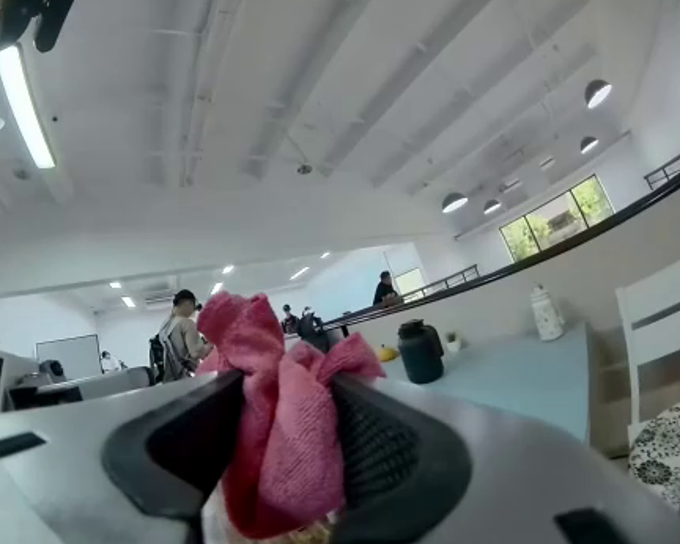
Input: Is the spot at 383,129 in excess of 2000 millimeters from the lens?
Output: yes
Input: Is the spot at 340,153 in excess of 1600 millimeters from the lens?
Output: yes
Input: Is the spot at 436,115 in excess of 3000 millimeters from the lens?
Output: yes
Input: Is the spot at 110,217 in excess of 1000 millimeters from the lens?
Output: yes
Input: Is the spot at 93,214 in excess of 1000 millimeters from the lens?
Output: yes
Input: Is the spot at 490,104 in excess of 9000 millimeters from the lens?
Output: no
